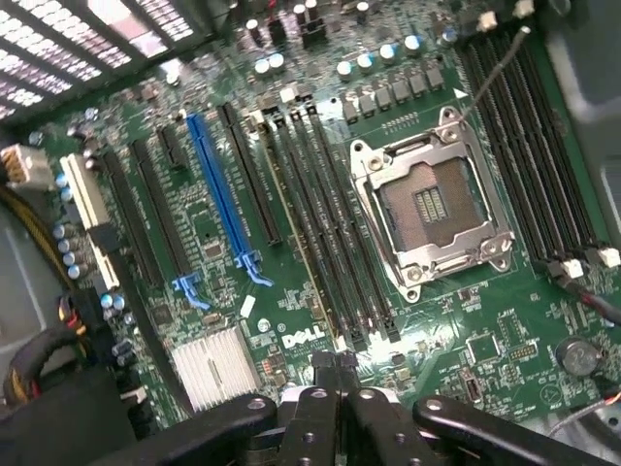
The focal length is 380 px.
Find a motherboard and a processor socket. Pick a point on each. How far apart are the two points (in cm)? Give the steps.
Motherboard: pixel (298, 189), depth ≈ 23.3 cm
Processor socket: pixel (432, 208), depth ≈ 22.6 cm
Difference across the image ≈ 8.0 cm
Depth difference = 23.3 − 22.6 = 0.7 cm
Distance = √(difference across the image² + depth difference²) = √(8.0² + 0.7²) = 8.0 cm
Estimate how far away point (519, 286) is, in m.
0.226
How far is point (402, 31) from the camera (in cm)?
22.5
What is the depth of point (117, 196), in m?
0.236
